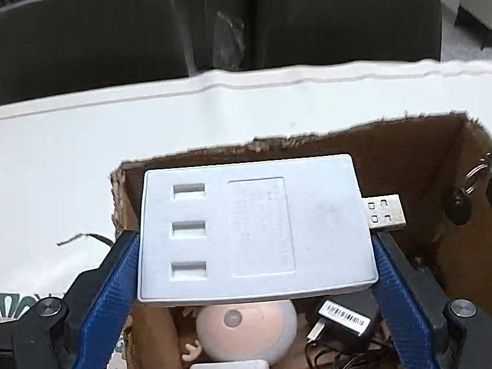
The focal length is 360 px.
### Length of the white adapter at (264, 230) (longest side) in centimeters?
7

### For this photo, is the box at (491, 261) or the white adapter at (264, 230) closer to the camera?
white adapter

